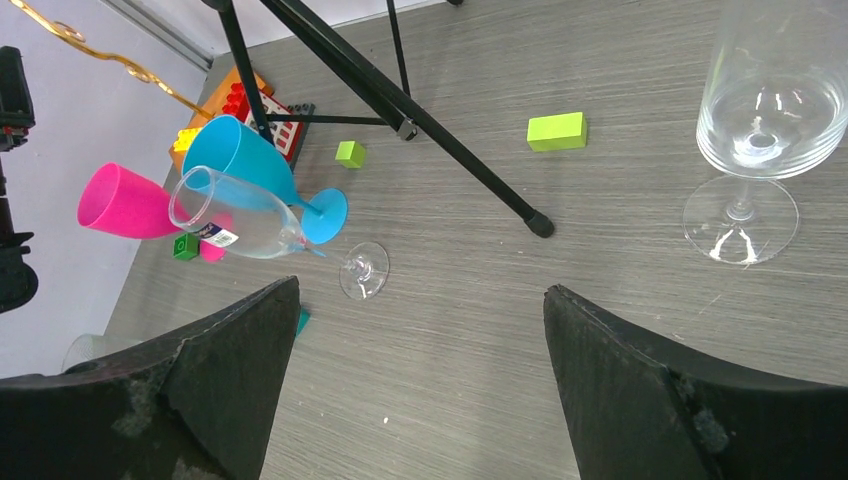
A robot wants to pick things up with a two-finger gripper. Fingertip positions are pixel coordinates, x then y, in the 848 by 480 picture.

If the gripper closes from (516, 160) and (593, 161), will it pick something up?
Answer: No

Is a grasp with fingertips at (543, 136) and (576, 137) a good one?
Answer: No

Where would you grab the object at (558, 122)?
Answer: [[523, 136], [598, 138]]

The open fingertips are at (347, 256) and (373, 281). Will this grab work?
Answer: Yes

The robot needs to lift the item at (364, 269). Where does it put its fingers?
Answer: [[348, 252], [372, 287]]

